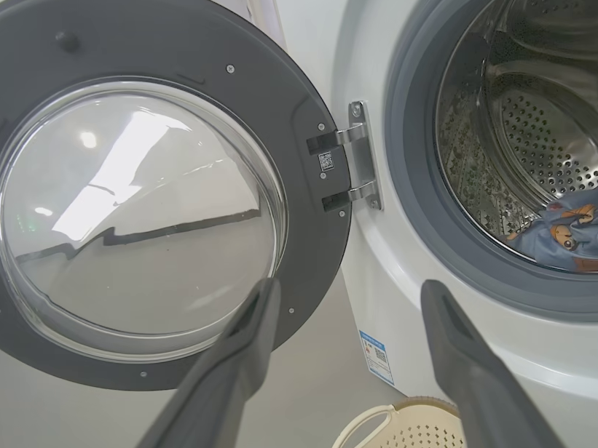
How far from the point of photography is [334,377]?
2.309 ft

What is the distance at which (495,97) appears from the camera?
1.811 feet

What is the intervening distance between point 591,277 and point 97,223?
1.600ft

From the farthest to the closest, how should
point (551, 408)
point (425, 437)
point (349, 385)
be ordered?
point (349, 385), point (425, 437), point (551, 408)

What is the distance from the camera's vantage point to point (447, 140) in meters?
0.540

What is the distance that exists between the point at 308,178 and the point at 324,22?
167mm

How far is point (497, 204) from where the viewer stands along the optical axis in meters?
0.538

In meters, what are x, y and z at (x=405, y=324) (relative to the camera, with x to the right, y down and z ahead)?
(0.154, 0.148, 0.503)

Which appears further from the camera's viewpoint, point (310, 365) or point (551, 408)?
point (310, 365)

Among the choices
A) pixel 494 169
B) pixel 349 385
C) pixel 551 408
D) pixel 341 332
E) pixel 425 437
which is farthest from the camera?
pixel 341 332

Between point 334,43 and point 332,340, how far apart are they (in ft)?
2.076

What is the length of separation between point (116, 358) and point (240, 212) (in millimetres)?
221

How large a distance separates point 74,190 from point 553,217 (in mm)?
497

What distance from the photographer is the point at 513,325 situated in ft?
1.190

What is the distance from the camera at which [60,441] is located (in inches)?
28.44

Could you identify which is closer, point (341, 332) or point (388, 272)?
point (388, 272)

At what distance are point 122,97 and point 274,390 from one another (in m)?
0.601

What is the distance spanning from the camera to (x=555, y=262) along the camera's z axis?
362mm

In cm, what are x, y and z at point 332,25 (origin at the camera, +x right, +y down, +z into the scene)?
(3.4, -20.8, 36.9)

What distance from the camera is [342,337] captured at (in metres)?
0.805

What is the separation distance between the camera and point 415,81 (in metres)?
0.348

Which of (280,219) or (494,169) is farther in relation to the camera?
(494,169)

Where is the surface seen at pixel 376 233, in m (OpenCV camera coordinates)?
(0.106, 0.014, 0.482)
